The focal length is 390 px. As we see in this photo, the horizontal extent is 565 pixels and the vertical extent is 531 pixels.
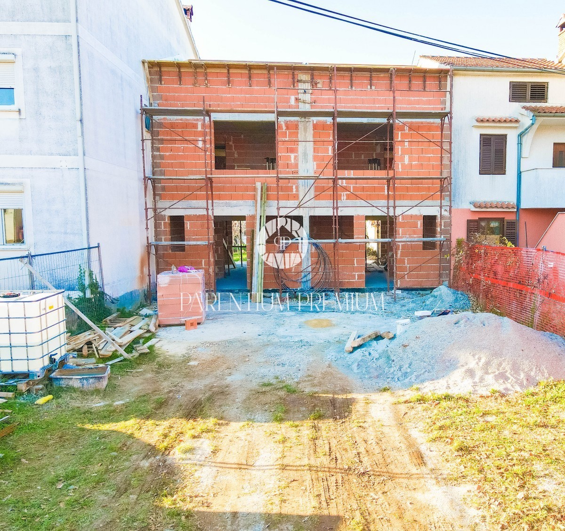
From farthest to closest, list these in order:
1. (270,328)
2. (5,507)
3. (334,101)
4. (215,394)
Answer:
(334,101), (270,328), (215,394), (5,507)

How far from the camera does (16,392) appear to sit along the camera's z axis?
540cm

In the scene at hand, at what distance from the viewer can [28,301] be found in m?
5.53

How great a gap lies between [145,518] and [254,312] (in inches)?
296

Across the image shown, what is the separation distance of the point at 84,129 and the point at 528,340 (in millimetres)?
9392

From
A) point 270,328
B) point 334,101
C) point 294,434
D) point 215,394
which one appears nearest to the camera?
point 294,434

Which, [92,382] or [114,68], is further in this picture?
[114,68]

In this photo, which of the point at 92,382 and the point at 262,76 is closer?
the point at 92,382

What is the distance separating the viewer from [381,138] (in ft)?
48.6

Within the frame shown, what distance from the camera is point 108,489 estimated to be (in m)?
3.55

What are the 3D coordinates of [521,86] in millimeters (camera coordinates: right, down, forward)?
(8187, -6122, 13375)

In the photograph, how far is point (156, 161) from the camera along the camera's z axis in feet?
40.8

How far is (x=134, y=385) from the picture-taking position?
5.95 m

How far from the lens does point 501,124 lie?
13.2 m

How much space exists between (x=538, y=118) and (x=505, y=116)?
0.98 metres

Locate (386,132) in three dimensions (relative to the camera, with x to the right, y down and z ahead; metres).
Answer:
(3.76, -4.80, 14.08)

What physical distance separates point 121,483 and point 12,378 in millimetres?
3199

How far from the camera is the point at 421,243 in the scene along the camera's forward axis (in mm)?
13320

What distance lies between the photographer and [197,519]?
3.16 meters

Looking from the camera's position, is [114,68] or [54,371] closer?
[54,371]

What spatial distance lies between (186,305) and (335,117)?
697cm

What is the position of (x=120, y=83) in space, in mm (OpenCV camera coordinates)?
(-4275, -4797, 10289)

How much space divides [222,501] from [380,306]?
8500mm
